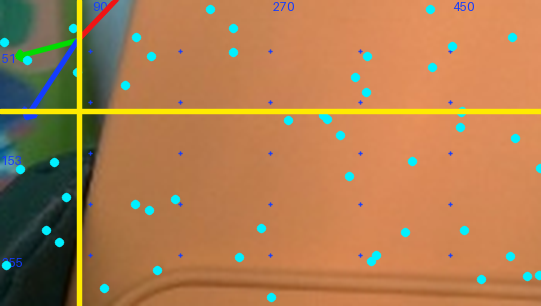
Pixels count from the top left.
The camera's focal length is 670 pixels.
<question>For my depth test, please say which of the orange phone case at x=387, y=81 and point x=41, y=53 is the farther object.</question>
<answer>point x=41, y=53</answer>
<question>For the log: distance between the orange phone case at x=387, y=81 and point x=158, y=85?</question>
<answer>2.8 cm</answer>
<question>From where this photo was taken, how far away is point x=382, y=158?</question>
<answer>7.8 cm</answer>
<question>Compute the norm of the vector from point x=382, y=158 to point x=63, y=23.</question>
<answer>12.3 cm</answer>
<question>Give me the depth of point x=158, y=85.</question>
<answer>8.4 cm</answer>
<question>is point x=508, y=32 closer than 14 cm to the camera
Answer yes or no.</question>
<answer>yes</answer>
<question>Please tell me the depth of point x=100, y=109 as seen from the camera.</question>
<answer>17.8 cm</answer>
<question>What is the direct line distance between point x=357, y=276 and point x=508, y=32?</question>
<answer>4.0 cm</answer>
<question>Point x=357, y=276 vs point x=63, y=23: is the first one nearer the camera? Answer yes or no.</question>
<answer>yes</answer>
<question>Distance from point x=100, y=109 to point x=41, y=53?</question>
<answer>2.0 cm</answer>
